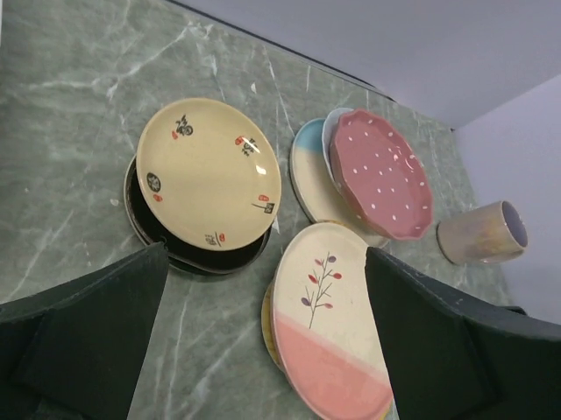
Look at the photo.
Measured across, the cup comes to 10cm.
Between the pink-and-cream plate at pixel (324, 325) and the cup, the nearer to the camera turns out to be the pink-and-cream plate.
